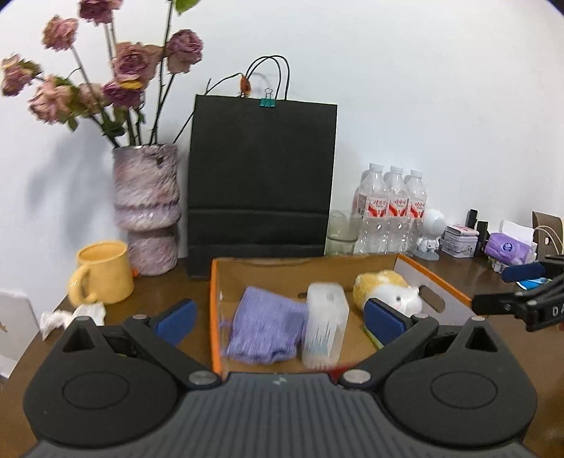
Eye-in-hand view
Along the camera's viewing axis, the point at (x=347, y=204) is 63 centimeters out.
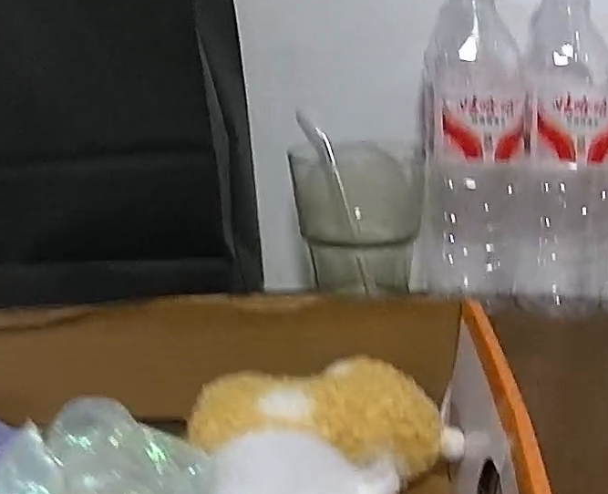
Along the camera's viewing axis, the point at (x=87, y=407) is 20 centimeters out.
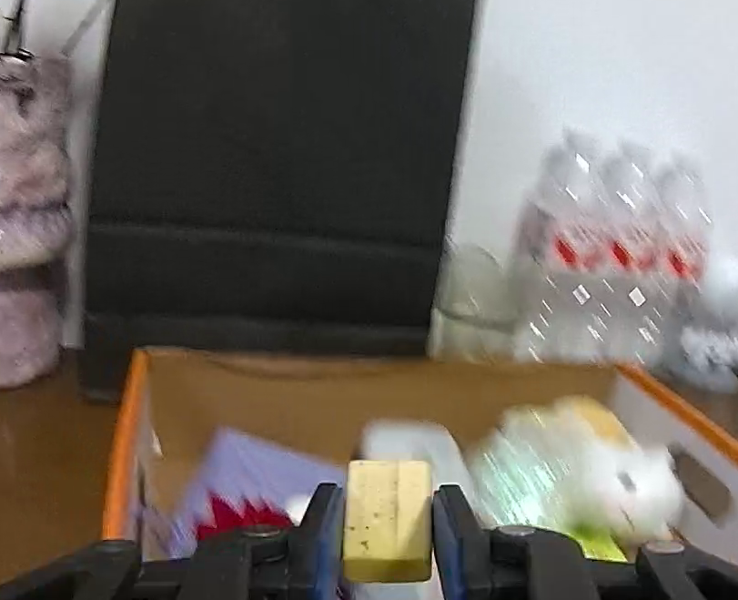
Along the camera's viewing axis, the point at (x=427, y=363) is 43 centimeters out.
